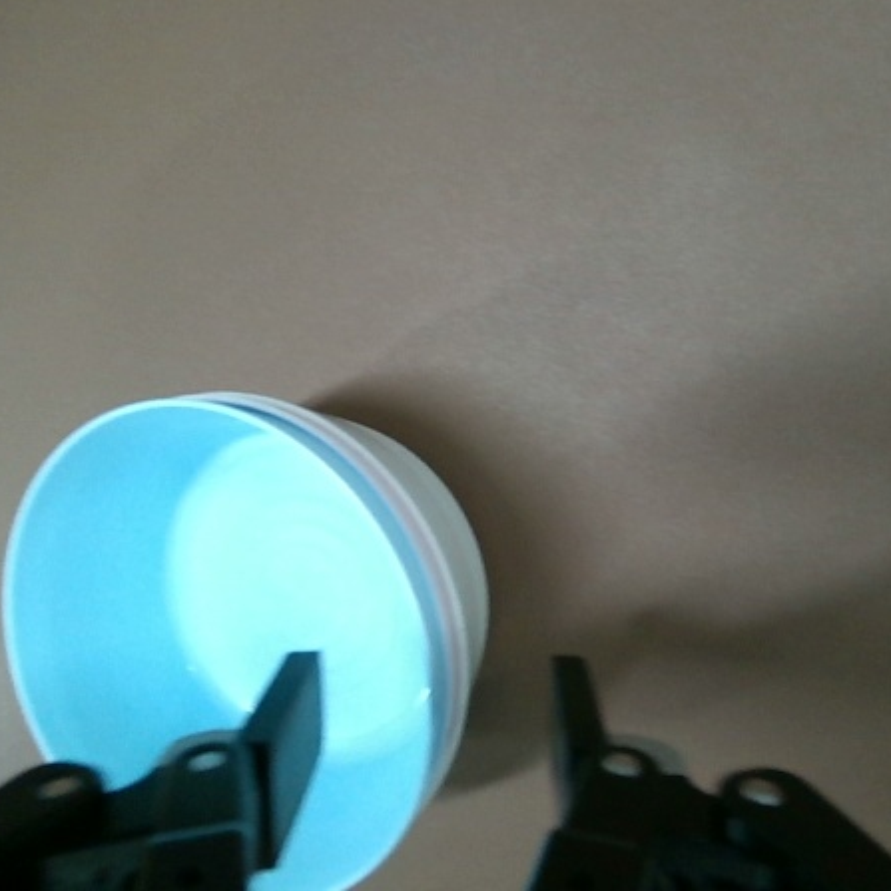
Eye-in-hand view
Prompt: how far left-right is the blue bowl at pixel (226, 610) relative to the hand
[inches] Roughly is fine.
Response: Just about 3 inches left.

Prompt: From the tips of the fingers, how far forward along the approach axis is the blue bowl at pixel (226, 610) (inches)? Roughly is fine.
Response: Roughly 3 inches ahead of the tips.

